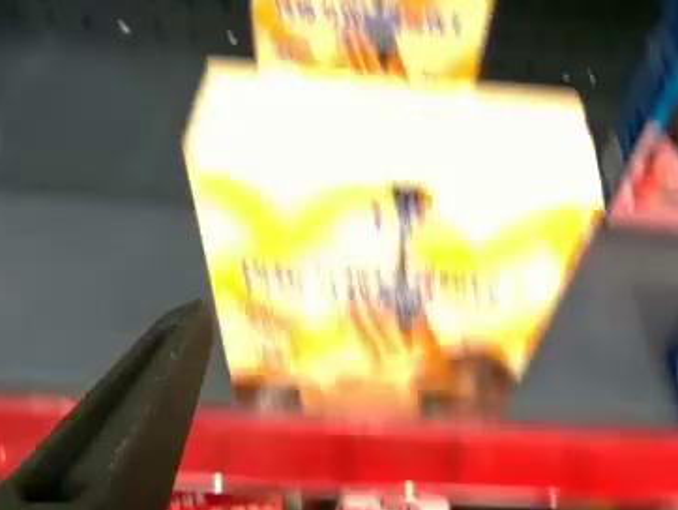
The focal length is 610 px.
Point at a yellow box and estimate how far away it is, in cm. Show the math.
Location: (403, 38)
Edges: (255, 40), (486, 40)
Size in pixels = 486 - 255 = 231 px
True size ≈ 10.7 cm
Distance from the camera = focal length · true size / size in pixels = 610 · 10.7 / 231 = 28.3 cm
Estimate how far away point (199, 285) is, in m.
0.32
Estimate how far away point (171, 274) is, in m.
0.32
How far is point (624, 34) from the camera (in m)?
0.42
